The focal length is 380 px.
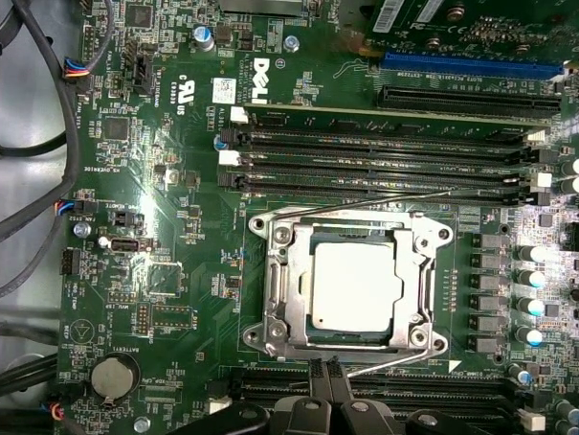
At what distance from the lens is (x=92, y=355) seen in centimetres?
18.7

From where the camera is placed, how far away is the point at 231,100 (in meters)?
0.20

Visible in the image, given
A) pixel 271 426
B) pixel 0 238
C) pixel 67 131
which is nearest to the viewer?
pixel 271 426

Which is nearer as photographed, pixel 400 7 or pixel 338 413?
pixel 338 413

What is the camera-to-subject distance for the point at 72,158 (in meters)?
0.18

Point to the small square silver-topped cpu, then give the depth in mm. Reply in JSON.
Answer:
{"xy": [355, 283], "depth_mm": 184}

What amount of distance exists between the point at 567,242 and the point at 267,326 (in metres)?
0.16

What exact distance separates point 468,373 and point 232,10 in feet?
0.72

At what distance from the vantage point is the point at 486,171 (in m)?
0.19

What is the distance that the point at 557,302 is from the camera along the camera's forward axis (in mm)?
193

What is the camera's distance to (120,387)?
0.592 ft

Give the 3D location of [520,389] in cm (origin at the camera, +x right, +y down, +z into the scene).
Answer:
(11.1, 8.3, 17.8)

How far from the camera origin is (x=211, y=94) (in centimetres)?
19.5

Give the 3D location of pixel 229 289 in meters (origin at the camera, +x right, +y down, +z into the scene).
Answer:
(-0.030, 0.036, 0.190)

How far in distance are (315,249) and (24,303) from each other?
0.16 meters

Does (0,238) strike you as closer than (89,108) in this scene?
Yes

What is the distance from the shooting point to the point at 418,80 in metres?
0.20

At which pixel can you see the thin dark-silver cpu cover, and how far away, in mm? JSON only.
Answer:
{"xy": [275, 311], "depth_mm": 184}

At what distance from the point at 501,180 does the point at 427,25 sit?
85 millimetres

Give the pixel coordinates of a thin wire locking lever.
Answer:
(398,362)
